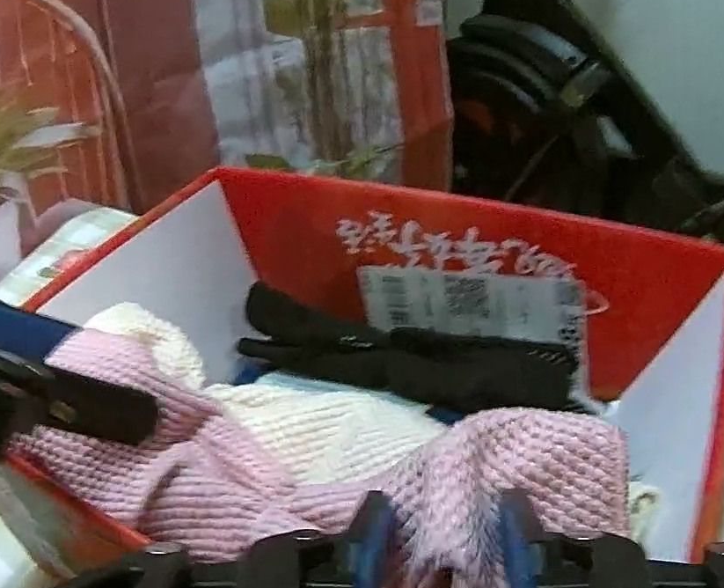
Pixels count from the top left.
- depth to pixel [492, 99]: 104.9 cm.
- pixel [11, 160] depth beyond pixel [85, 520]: 43.8 cm.
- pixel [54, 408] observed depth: 19.2 cm.
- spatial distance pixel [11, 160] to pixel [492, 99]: 74.8 cm.
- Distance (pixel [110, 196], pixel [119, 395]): 57.2 cm.
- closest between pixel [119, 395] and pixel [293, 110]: Pixel [119, 395].
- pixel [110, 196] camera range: 72.1 cm.
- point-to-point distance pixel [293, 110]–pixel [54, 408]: 70.7 cm.
